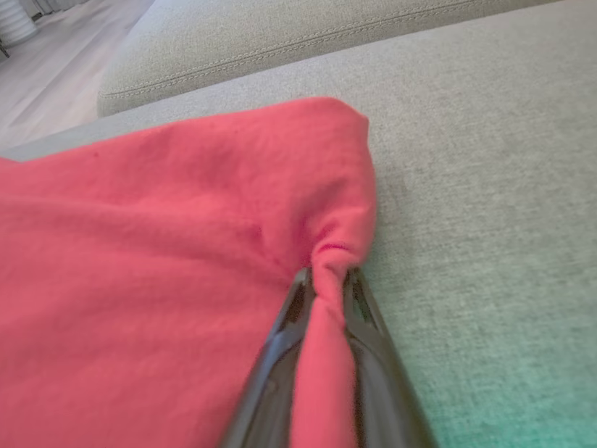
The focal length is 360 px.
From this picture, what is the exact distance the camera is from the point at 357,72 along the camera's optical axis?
0.204m

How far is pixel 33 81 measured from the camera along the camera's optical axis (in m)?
1.857

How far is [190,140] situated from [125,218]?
0.099 ft

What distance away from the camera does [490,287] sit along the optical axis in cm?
8.9

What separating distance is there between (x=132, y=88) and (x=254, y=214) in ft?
1.263

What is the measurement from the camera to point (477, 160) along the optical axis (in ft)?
0.402

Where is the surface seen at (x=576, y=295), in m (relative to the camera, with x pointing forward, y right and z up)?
(0.082, 0.069, -0.018)

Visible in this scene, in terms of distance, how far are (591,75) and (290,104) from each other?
0.135 metres

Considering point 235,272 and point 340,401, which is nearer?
point 340,401

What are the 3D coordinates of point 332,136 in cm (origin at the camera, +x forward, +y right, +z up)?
(10.5, 1.0, 2.5)

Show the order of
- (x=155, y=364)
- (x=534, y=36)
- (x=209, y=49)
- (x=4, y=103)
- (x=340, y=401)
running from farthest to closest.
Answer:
(x=4, y=103), (x=209, y=49), (x=534, y=36), (x=155, y=364), (x=340, y=401)

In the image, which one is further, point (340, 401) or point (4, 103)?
point (4, 103)

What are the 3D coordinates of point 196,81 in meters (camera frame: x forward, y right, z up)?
(0.402, -0.109, 0.152)

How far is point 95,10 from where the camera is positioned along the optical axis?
8.922ft

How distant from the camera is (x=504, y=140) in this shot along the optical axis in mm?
127

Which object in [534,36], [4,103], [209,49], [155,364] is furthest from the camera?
[4,103]

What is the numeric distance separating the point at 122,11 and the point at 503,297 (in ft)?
9.574

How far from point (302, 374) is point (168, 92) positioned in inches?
16.01

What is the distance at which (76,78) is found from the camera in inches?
65.73

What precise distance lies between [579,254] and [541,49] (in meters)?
0.135

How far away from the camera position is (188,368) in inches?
3.31

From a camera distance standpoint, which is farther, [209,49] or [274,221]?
[209,49]

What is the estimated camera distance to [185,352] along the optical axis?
0.086 metres
